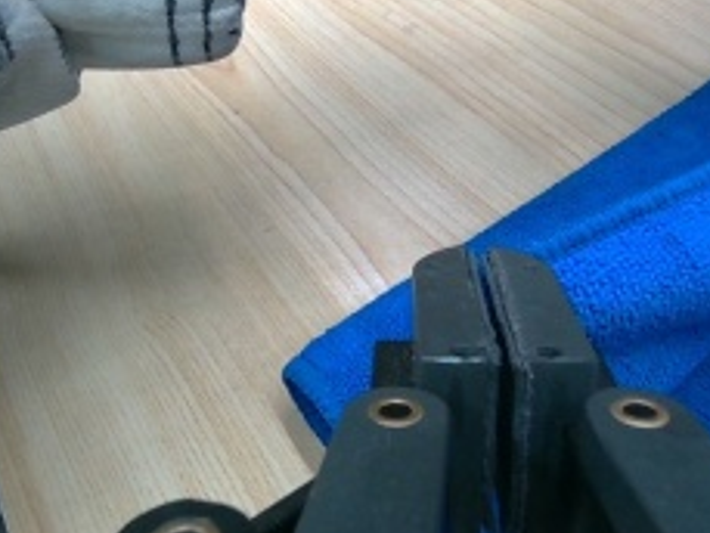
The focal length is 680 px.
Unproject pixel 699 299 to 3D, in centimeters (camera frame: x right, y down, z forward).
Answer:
(8.2, 0.8, 15.3)

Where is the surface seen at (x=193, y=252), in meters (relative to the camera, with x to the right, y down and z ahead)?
(-0.052, -0.005, 0.227)

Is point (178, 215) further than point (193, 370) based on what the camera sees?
Yes

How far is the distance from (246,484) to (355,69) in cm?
16.9

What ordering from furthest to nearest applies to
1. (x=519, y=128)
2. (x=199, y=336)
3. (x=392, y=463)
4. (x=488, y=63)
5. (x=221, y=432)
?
(x=488, y=63)
(x=519, y=128)
(x=199, y=336)
(x=221, y=432)
(x=392, y=463)

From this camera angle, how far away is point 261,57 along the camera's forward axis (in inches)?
11.34

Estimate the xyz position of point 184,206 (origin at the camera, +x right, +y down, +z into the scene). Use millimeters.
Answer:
(-59, -21, 241)

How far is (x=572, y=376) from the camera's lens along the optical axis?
0.246ft

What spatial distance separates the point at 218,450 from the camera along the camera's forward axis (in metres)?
0.183

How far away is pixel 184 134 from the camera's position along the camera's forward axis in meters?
0.266

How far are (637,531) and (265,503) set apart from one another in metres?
0.131

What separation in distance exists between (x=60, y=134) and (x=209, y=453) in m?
0.160

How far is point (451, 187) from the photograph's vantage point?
224 mm

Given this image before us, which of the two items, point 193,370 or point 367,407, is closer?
point 367,407

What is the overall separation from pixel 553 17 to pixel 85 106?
19.8 centimetres

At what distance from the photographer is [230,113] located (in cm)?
26.9

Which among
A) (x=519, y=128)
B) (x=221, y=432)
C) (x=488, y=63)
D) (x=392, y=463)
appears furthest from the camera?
(x=488, y=63)

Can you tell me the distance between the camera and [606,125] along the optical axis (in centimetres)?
22.9

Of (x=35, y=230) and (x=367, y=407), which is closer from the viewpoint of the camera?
(x=367, y=407)

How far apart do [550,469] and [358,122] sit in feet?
0.637

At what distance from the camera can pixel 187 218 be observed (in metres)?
0.237

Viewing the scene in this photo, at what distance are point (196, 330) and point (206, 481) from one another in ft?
0.157

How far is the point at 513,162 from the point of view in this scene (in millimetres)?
227
